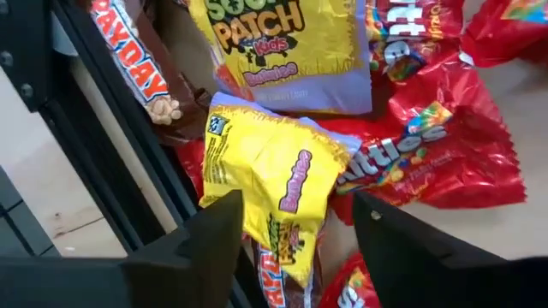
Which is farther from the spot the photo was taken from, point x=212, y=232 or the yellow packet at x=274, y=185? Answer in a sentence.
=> Between point x=212, y=232 and the yellow packet at x=274, y=185, the one lying at greater depth is the yellow packet at x=274, y=185.
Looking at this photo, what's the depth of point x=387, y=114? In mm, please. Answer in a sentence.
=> The scene depth at point x=387, y=114 is 107mm.
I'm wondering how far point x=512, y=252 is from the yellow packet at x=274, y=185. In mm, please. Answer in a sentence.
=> The Euclidean distance from the yellow packet at x=274, y=185 to point x=512, y=252 measures 119mm.
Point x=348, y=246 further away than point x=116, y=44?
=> Yes
